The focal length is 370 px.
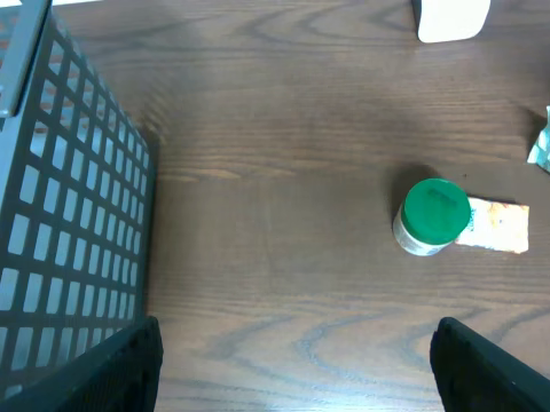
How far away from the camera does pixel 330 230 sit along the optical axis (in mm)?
459

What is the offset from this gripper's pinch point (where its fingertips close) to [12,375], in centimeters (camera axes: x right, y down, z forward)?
(-16.4, 7.0, 13.7)

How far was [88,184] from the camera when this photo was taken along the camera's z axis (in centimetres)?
33.4

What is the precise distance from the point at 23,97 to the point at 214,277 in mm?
283

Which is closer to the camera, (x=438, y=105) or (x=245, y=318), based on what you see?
(x=245, y=318)

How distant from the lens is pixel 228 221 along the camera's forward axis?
48.2 centimetres

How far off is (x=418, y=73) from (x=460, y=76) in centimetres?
5.6

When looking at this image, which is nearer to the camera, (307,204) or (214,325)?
(214,325)

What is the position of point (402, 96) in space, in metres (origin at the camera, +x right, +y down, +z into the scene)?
(0.176, -0.150, 0.502)

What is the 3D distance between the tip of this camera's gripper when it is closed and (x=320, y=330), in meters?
0.352

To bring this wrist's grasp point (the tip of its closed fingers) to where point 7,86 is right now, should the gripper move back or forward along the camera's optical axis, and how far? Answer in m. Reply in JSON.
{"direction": "forward", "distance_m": 0.143}

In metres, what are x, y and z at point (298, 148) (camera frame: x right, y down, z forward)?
(0.032, -0.078, 0.500)

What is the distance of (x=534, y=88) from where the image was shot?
478mm

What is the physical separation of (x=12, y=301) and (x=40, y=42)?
173mm

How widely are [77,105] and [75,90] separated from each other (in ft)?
0.041

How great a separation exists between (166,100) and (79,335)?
0.358 meters

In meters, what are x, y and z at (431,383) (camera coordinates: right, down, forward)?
(0.171, 0.194, 0.394)

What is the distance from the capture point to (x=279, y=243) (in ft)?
1.523

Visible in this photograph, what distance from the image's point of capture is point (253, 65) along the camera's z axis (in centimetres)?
55.3

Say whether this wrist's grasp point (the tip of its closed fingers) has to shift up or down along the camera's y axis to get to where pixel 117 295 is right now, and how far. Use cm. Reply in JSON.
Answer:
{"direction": "down", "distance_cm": 5.7}

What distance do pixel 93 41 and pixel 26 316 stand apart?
1.679 ft

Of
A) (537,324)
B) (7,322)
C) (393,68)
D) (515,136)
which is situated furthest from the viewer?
(393,68)

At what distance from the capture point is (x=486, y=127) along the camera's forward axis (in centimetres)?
47.1

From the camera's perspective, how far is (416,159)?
0.472 metres

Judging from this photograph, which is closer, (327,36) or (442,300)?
(442,300)

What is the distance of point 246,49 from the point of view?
0.564m

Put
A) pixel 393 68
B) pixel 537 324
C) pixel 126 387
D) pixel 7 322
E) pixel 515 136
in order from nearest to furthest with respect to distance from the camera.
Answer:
pixel 126 387 < pixel 7 322 < pixel 537 324 < pixel 515 136 < pixel 393 68
